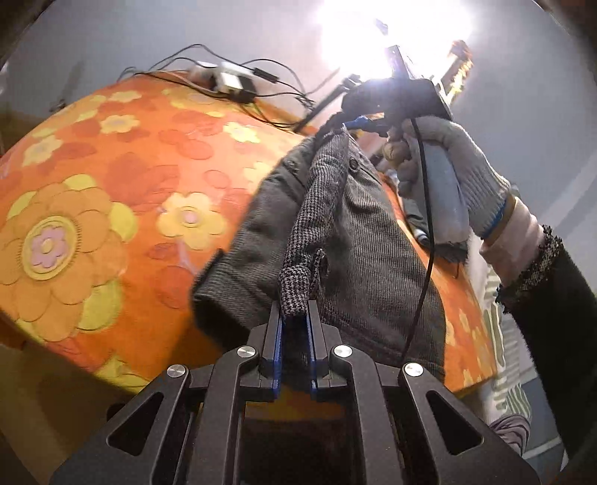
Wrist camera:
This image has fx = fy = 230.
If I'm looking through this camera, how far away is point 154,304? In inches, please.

5.6in

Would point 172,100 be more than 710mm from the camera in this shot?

No

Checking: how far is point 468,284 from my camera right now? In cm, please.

63.4cm

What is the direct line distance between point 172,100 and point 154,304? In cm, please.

38.0cm

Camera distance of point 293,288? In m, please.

0.122m

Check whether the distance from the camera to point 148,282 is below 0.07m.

No

